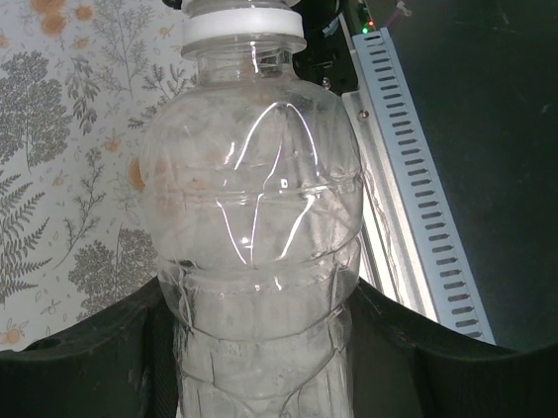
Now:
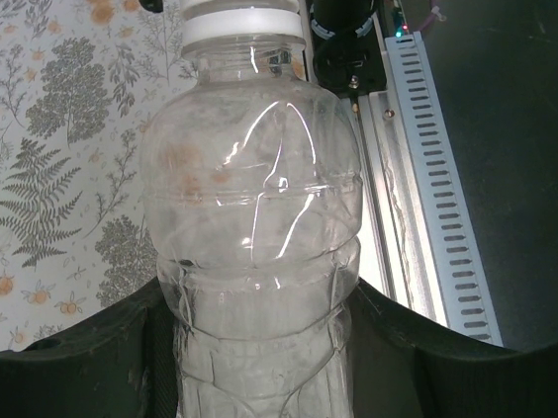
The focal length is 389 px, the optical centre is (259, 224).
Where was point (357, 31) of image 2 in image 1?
[324, 30]
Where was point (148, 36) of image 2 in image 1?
[106, 46]
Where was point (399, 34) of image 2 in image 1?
[365, 30]
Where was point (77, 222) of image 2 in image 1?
[46, 252]
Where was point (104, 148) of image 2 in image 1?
[68, 170]
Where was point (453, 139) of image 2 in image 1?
[429, 137]
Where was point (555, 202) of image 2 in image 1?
[532, 192]
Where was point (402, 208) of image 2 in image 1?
[384, 210]
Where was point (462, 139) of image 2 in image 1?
[438, 136]
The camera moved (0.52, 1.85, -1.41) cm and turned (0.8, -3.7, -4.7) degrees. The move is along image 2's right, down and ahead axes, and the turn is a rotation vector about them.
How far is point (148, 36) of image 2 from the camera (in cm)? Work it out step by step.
Same point in image 1: (106, 46)
Lens distortion: small
Without the rotation = (106, 46) rotated by (-0.8, 3.7, 4.7) degrees = (149, 46)
Parallax in y = 46 - 36 = 10 px
Pixels from centre = 46 - 224 = -178 px
Depth = (focal length * move down - pixels from centre * move ahead) / parallax = (389 * 1.85 - (-178) * (-1.41)) / 10 = (719.65 - 250.98) / 10 = 468.67 / 10 = 46.9 cm
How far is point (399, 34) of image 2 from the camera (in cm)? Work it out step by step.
Same point in image 1: (365, 30)
Lens distortion: small
Without the rotation = (365, 30) rotated by (-0.8, 3.7, 4.7) degrees = (407, 43)
Parallax in y = 43 - 34 = 9 px, too small to triangulate
Depth ≈ 43.7 cm
